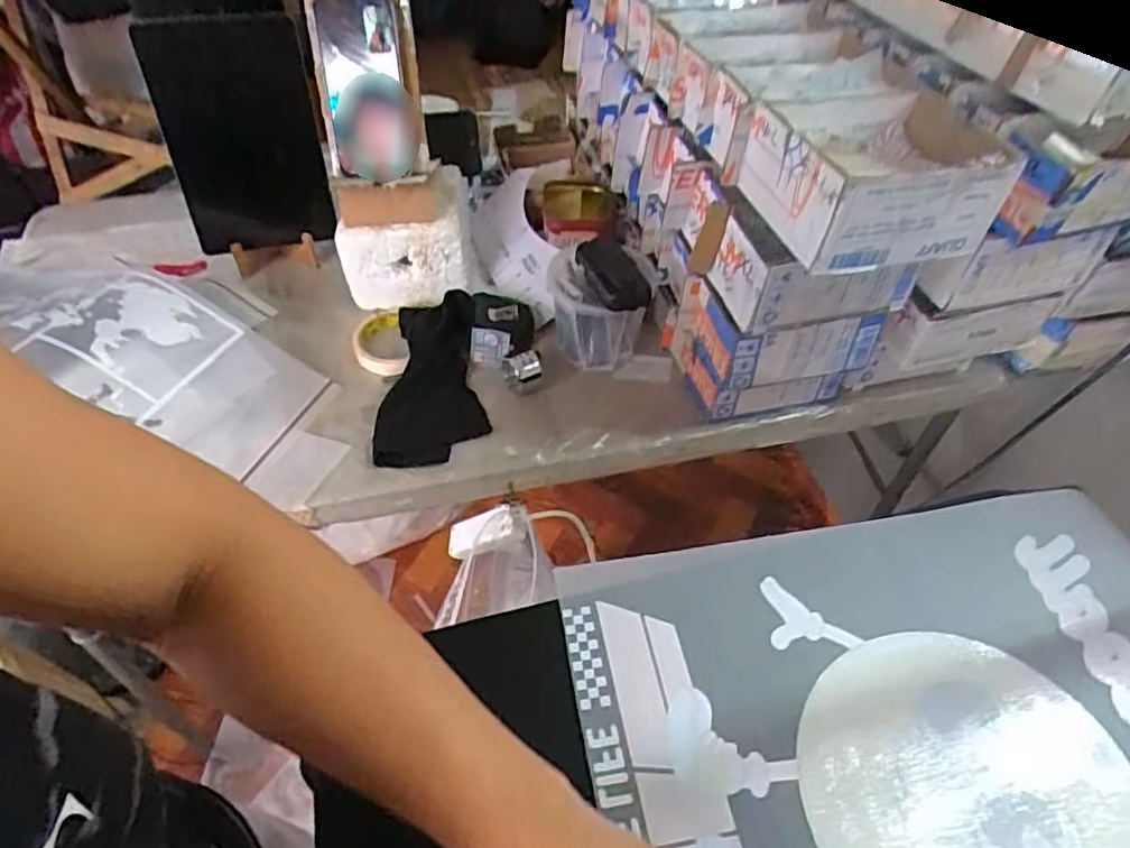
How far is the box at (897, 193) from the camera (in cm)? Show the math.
Opposite edges: (737, 188), (1025, 160)
Physical size ~ 22.5 cm
Size in the image = sqrt((1025 - 737)**2 + (188 - 160)**2) = 289 px
Focal length ~ 710 px
Depth = focal length * physical size / size in the image = 710 * 22.5 / 289 = 55.3 cm
